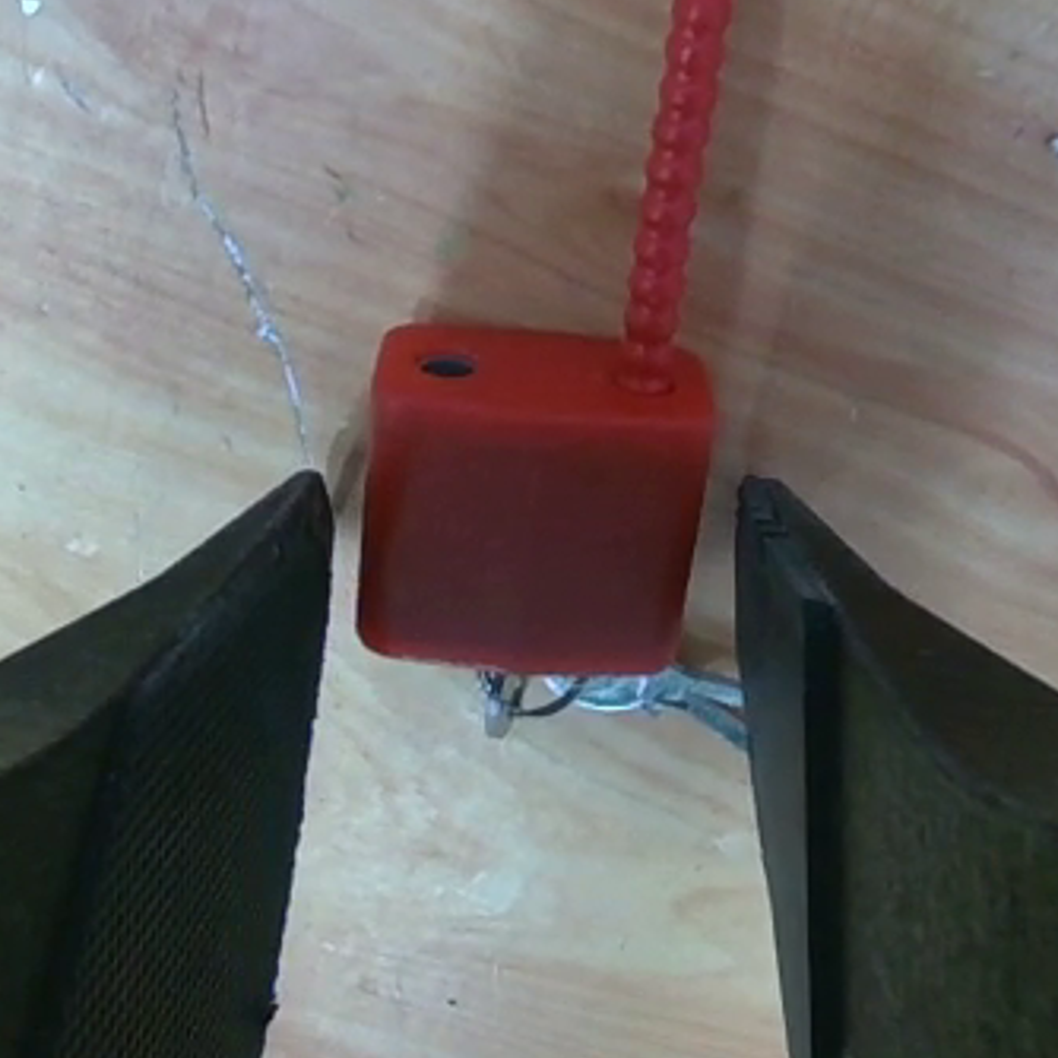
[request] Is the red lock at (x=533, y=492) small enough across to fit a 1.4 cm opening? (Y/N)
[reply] N
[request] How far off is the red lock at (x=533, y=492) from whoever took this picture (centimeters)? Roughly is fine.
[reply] 13
